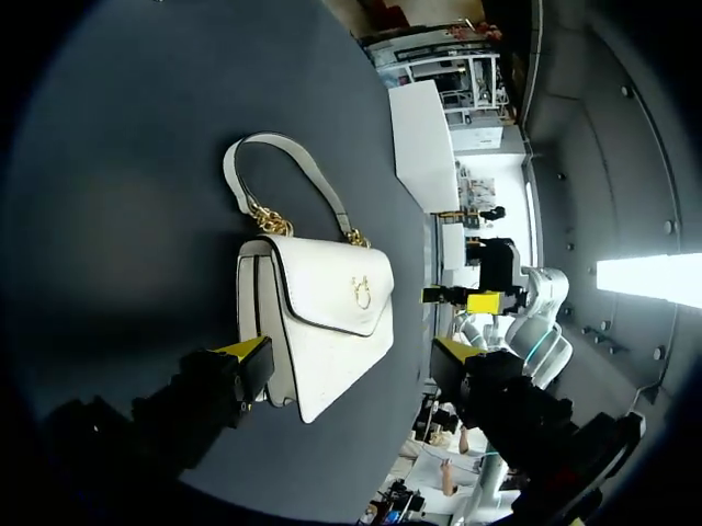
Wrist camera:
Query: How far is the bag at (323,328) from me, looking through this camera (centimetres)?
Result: 17.2 centimetres
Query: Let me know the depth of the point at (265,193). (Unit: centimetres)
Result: 19.5 centimetres
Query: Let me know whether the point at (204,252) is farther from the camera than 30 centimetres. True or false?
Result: false
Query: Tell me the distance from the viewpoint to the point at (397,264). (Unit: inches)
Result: 21.2 inches
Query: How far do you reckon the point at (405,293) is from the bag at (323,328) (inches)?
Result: 17.9 inches
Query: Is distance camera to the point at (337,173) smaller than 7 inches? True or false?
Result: false
